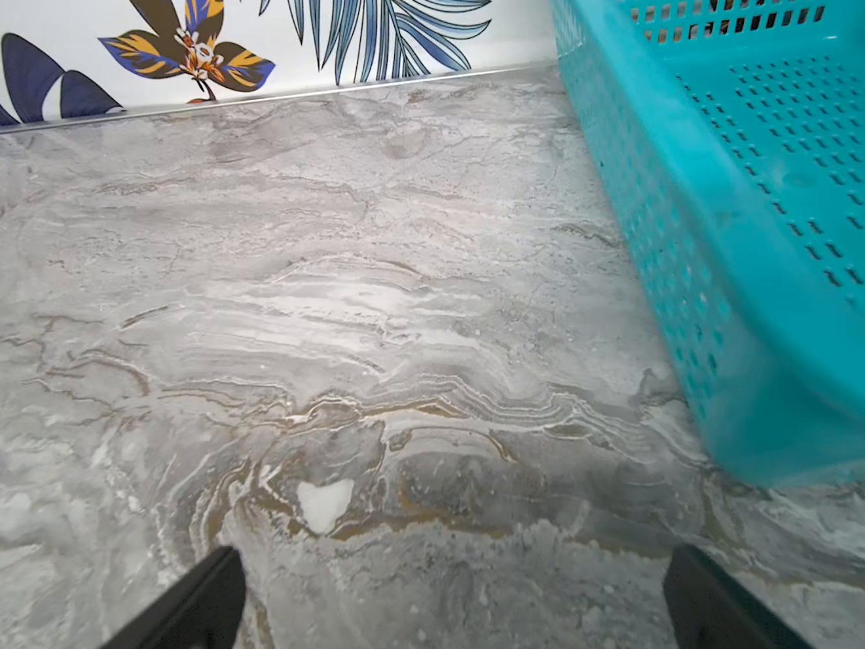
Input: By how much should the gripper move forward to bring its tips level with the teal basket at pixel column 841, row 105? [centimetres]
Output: 23.2 centimetres or so.
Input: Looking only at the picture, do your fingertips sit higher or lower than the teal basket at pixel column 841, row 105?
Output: In the picture, the fingertips appear lower than the teal basket at pixel column 841, row 105.
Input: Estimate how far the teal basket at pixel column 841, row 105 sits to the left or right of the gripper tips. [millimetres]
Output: For the teal basket at pixel column 841, row 105: 228 millimetres to the right.
